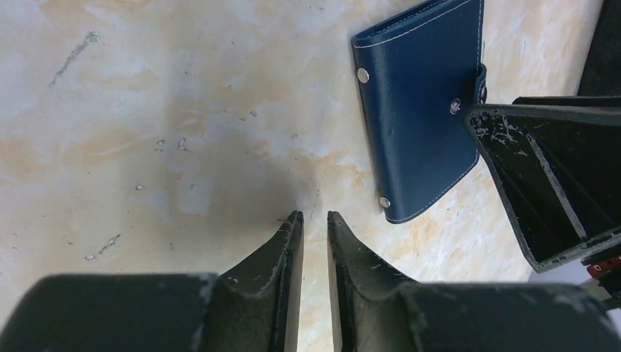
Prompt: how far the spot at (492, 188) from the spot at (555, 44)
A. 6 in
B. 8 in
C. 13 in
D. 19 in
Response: A

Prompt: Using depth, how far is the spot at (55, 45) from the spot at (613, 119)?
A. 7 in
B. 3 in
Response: A

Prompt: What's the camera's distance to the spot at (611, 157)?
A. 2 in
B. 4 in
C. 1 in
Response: B

